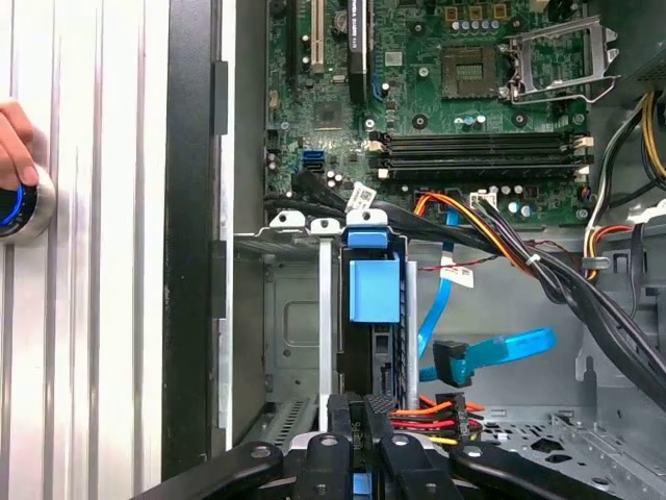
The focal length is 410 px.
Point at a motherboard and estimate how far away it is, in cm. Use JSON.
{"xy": [389, 99], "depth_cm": 32.0}
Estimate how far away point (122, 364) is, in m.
0.347
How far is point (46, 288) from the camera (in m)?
0.354
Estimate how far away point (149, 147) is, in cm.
35.4
